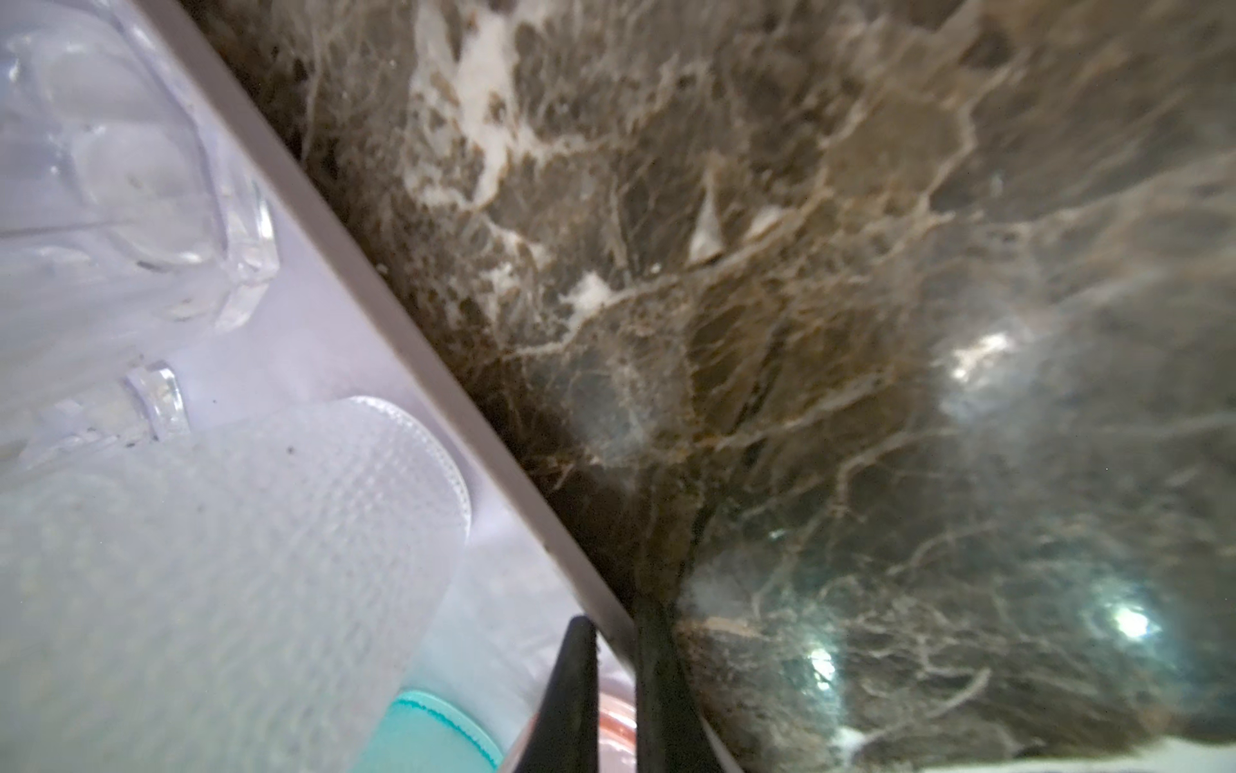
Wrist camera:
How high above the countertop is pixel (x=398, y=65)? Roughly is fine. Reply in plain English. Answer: Pixel (x=398, y=65) is 0 millimetres above the countertop.
